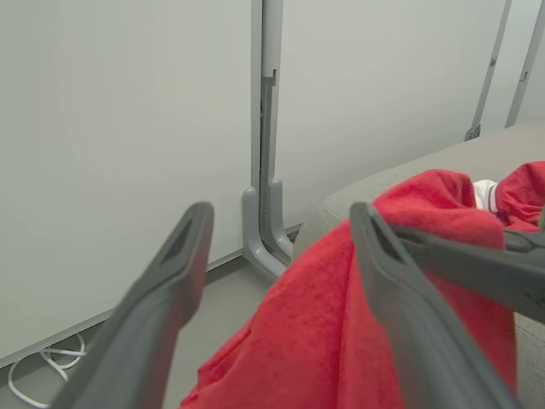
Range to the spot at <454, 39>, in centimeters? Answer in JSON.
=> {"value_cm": 113.8}
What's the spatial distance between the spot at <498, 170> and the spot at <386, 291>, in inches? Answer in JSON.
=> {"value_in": 27.3}
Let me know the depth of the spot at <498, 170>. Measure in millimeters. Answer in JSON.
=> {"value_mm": 641}
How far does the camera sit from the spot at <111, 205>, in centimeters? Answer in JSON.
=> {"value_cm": 65.6}
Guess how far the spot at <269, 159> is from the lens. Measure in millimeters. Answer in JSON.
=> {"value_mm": 855}
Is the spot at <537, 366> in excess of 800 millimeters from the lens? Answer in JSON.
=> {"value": false}
